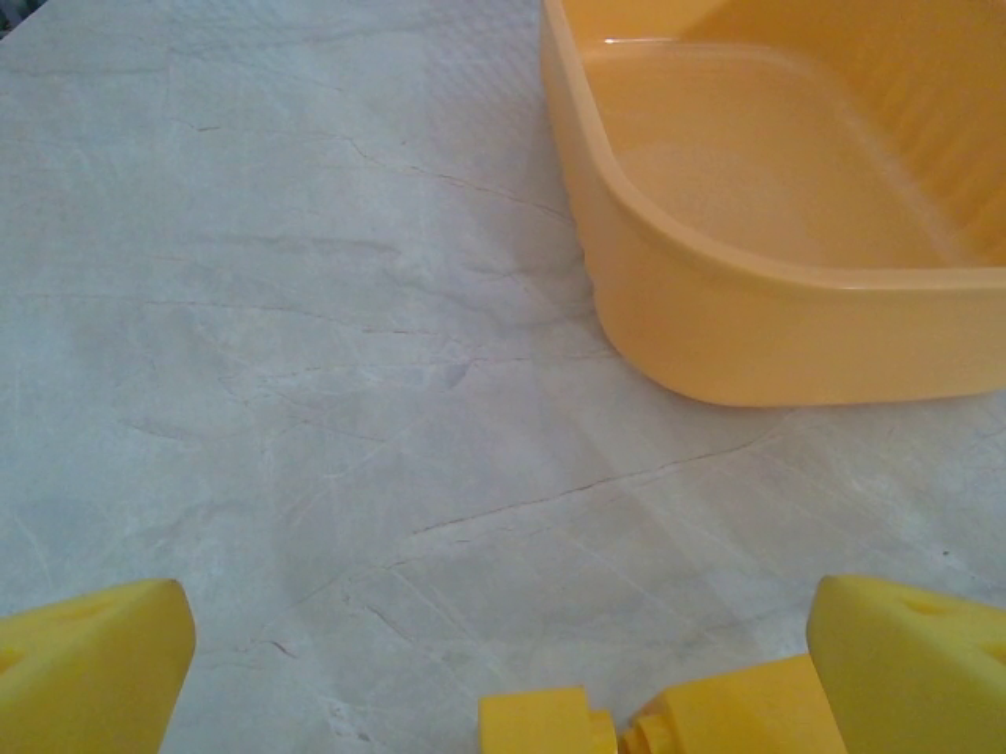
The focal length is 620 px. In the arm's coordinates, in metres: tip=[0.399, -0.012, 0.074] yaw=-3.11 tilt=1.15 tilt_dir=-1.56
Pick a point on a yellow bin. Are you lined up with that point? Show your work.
Yellow bin: at (783, 165)
Where the gripper would land if lowered straight down: (487, 700)
Offset right in the picture: about 0.125 m
Offset up in the picture: about 0.200 m
Picture right, in the arm's axes = (cos(yaw), sin(yaw)) = (cos(-3.11), sin(-3.11)) = (-1.000, -0.032)
Picture up, in the arm's axes = (-sin(yaw), cos(yaw)) = (0.032, -1.000)
Move = offset right * picture right + offset up * picture up = 0.125 * (-1.000, -0.032) + 0.200 * (0.032, -1.000) = (-0.119, -0.204) m
New position = tip + move = (0.399, -0.012) + (-0.119, -0.204) = (0.280, -0.216) m
Length of the move = sqrt((-0.119)^2 + (-0.204)^2) = 0.236 m
Lined up (within 0.02 m)? 0.236 >= 0.02, so no
